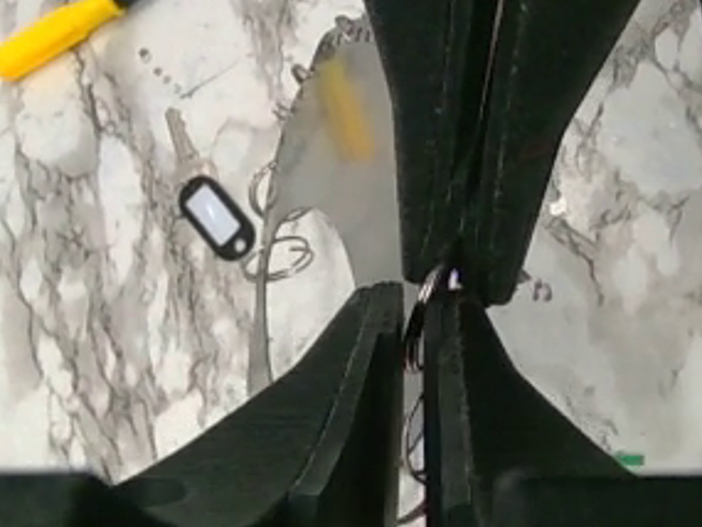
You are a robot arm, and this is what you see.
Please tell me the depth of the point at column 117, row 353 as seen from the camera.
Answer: roughly 479 millimeters
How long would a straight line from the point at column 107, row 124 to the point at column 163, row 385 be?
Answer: roughly 138 millimeters
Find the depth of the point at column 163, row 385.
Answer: roughly 465 millimeters
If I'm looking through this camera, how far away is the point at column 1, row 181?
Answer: roughly 527 millimeters
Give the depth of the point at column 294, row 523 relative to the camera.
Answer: roughly 67 millimeters
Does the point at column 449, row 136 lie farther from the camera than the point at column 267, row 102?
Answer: no
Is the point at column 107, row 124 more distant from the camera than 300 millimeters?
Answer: yes
